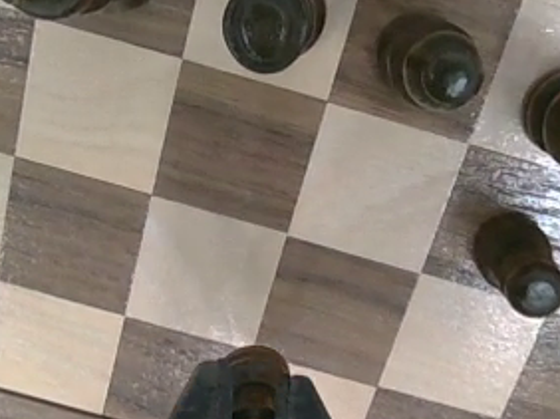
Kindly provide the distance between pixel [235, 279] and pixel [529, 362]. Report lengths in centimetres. It comes to 7.0 centimetres.
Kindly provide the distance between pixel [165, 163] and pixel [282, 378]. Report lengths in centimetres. It comes to 5.6 centimetres.
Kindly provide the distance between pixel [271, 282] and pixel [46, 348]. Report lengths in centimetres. It comes to 5.6 centimetres.
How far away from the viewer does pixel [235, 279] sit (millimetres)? That's 174 millimetres.
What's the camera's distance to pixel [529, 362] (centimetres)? About 17.7 centimetres.
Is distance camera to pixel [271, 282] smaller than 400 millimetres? Yep
